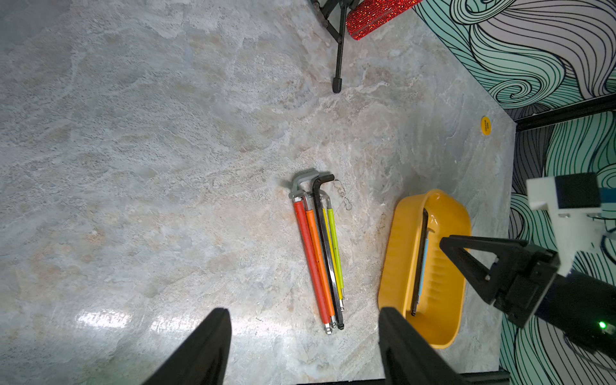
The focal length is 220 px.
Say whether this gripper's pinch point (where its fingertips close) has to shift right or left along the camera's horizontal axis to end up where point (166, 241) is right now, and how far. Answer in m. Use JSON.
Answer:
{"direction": "left", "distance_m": 0.159}

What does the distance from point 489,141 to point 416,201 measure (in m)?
0.45

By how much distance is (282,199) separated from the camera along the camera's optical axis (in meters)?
0.32

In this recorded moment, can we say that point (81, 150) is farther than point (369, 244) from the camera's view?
No

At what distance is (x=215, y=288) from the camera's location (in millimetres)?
271

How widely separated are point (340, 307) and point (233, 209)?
22.2 cm

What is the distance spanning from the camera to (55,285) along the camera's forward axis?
206mm

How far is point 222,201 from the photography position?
0.915 feet

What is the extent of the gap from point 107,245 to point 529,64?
0.95 meters

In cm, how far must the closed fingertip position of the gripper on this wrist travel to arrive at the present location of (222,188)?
22.1

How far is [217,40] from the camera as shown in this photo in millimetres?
284

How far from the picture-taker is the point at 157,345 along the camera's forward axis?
0.24 meters

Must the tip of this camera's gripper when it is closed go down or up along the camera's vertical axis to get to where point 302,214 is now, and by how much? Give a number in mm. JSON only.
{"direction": "up", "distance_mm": 24}

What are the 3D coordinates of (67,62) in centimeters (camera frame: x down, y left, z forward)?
(-12.6, 23.8, 21.7)

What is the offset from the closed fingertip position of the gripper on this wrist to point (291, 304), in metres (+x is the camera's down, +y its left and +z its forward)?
(0.100, 0.019, 0.222)

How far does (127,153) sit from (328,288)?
0.31 meters

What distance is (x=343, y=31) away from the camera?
0.33 meters

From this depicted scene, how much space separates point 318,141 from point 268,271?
0.20 metres

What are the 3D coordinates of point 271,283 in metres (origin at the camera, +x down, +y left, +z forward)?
(0.117, 0.046, 0.305)

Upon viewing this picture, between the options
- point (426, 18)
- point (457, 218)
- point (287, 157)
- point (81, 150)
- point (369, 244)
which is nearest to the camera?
point (81, 150)

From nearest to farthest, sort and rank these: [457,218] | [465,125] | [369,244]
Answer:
[369,244] < [457,218] < [465,125]

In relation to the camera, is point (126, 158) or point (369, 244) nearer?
point (126, 158)

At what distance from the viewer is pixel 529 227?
662 millimetres

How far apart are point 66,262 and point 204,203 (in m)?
0.13

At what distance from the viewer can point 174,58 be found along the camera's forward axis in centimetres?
26.1

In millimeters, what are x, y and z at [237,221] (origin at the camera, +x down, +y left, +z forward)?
(33, 89, 287)
